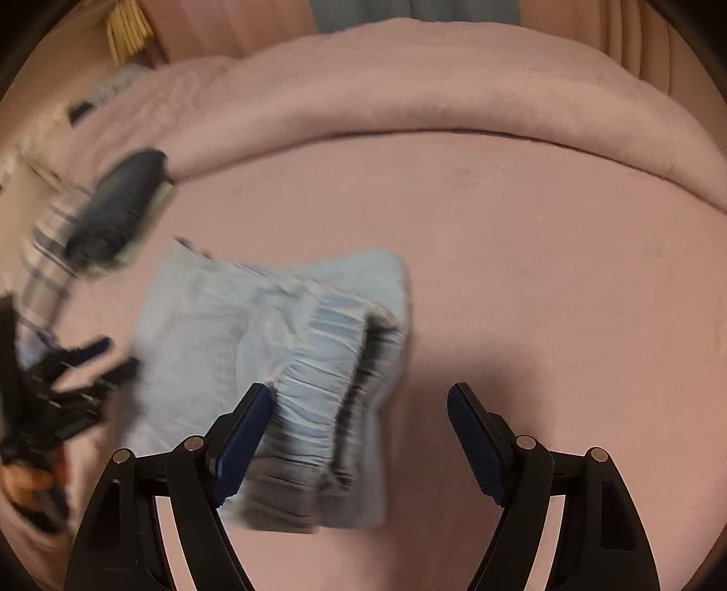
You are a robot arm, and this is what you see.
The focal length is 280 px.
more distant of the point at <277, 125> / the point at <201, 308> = the point at <277, 125>
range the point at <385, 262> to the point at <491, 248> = 78 mm
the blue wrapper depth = not in frame
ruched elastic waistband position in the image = <317, 382>
